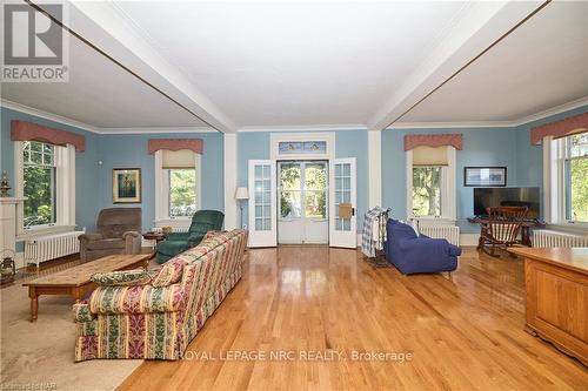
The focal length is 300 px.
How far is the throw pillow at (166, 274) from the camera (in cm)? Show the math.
Edges: (176, 258), (159, 287)
True size ~ 26.9 cm
Size in the image = sqrt((176 - 159)**2 + (287 - 258)**2) = 34 px
Depth = focal length * true size / size in the image = 300 * 26.9 / 34 = 237.4 cm
